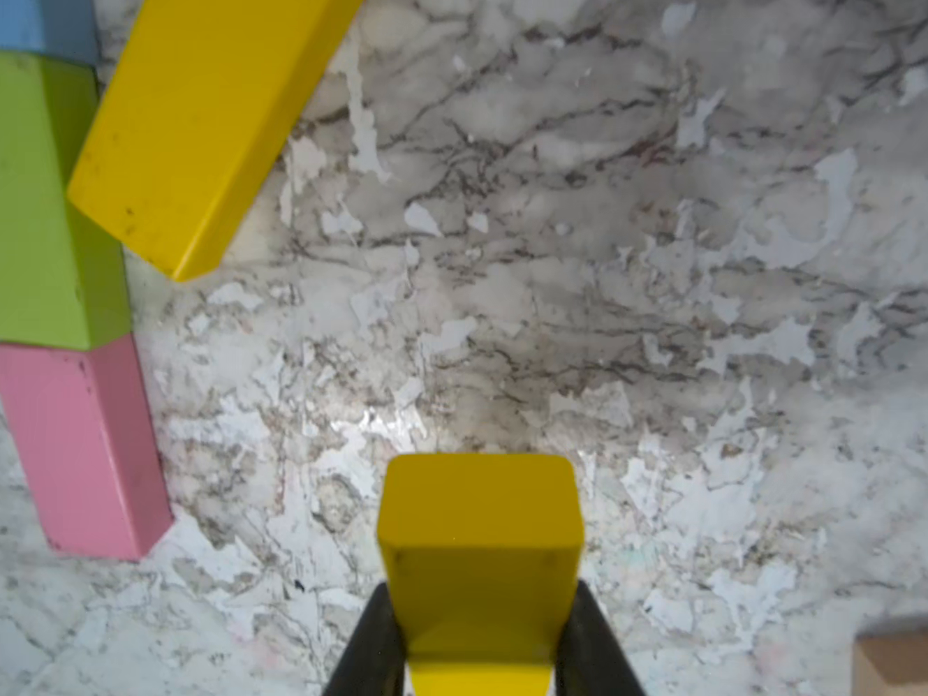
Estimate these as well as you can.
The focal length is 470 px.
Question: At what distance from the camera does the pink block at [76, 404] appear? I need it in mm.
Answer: 120

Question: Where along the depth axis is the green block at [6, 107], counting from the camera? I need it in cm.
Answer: 9.8

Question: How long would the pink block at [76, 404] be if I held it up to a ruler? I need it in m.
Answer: 0.059

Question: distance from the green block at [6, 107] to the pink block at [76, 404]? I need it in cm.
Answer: 6.4

